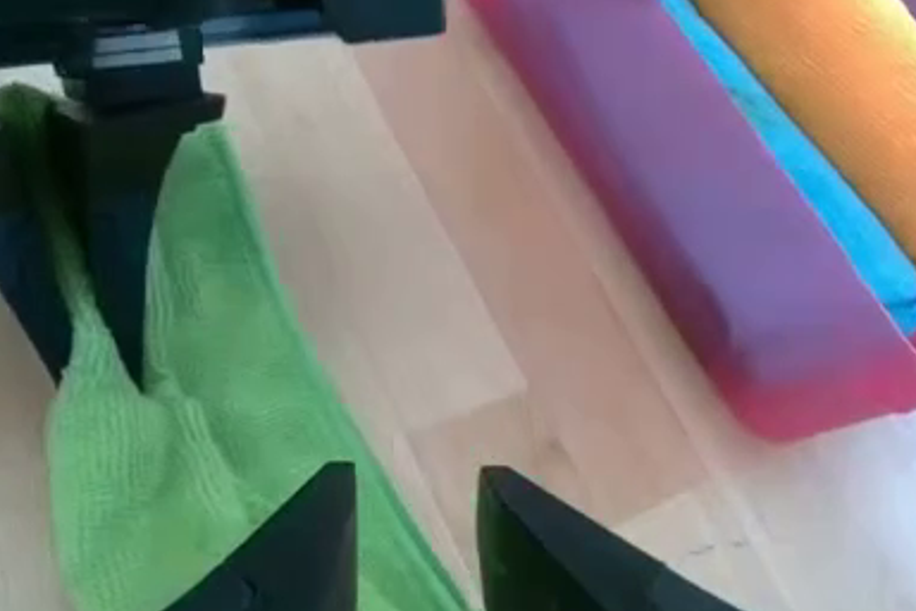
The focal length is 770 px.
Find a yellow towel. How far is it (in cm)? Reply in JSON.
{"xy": [797, 1], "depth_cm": 28.5}
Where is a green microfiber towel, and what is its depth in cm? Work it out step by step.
Pixel: (182, 454)
Edge pixels: (59, 538), (335, 397)
Size in the image = √((335 − 59)² + (538 − 397)²) = 310 px
Actual size ≈ 8.0 cm
Depth = focal length × actual size / size in the image = 770 × 8.0 / 310 = 19.9 cm
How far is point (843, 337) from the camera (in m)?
0.229
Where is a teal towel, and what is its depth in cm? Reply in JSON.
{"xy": [893, 278], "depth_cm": 26.1}
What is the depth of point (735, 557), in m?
0.235
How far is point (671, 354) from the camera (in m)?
0.263
